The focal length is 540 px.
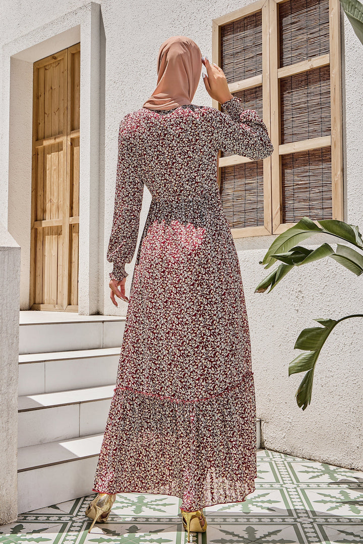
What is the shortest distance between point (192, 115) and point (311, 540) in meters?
1.61

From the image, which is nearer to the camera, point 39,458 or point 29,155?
point 39,458

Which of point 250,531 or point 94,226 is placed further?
point 94,226

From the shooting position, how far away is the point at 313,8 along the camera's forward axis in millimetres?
3035

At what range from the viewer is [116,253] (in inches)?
87.4

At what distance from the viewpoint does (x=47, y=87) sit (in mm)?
5074

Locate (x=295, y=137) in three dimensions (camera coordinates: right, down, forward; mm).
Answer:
(655, -774, 3125)

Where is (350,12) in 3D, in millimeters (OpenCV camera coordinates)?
(676, -1036, 2168)

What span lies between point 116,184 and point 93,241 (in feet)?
6.99

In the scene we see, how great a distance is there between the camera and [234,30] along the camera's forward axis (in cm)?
343

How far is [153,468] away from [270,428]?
4.33ft

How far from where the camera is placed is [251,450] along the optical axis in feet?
6.64

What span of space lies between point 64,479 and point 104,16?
359 centimetres

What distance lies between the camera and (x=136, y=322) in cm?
209

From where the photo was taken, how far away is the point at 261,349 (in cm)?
323

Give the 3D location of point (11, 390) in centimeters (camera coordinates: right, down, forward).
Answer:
(-65, 45, 208)

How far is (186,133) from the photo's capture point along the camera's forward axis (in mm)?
2000

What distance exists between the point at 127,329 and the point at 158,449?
1.52 ft

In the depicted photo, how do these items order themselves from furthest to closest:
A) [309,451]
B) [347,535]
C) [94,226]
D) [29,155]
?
[29,155], [94,226], [309,451], [347,535]

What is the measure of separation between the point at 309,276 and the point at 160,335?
4.25 ft

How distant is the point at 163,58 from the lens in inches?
81.2

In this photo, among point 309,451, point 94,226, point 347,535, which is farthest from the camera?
point 94,226

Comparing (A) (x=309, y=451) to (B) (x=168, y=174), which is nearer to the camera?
(B) (x=168, y=174)
